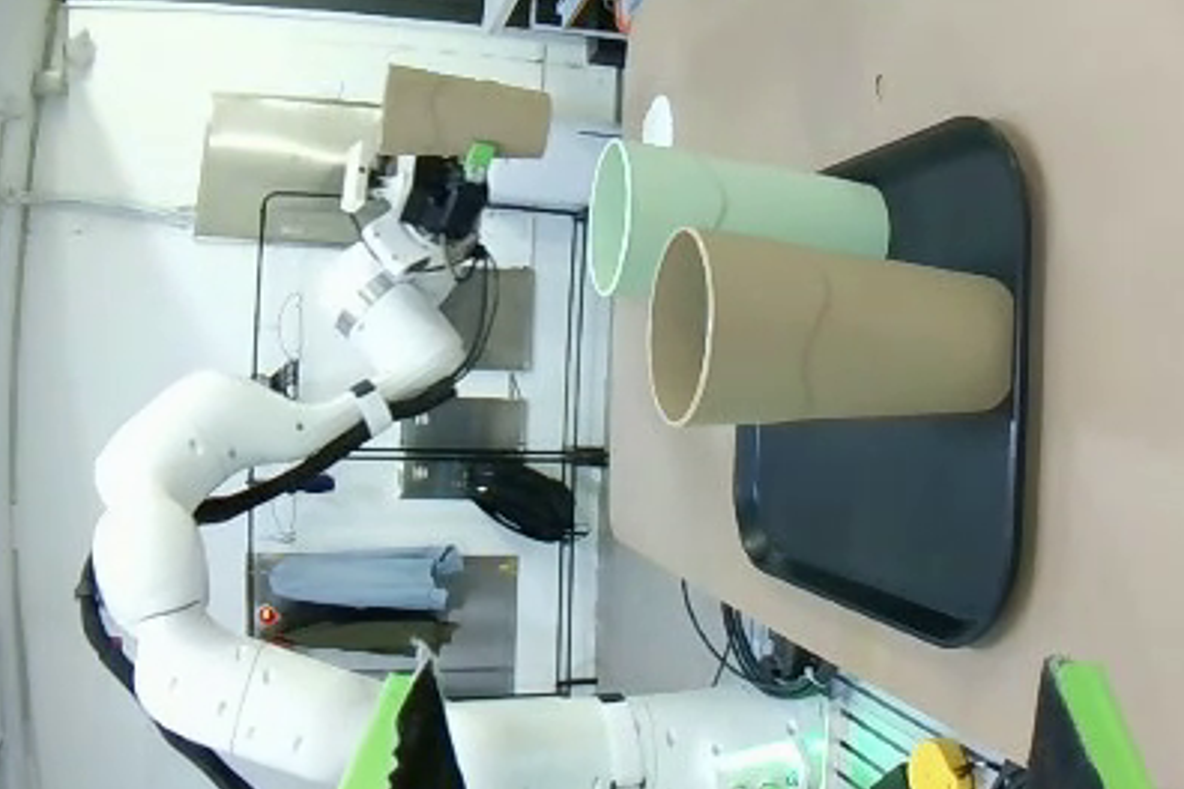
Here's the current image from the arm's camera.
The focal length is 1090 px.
Input: Estimate how far the tan cup at (763,330) lies from the mint cup at (650,195) in the physical scene. Roughly is fine.
Output: roughly 15 centimetres
Input: Edge to edge, how wide is the tan cup at (763,330)? Roughly is fine.
Output: Roughly 7 centimetres.
Input: I want to know how far the tan cup at (763,330) is from the camera. Roughly is fine.
Output: Approximately 43 centimetres.
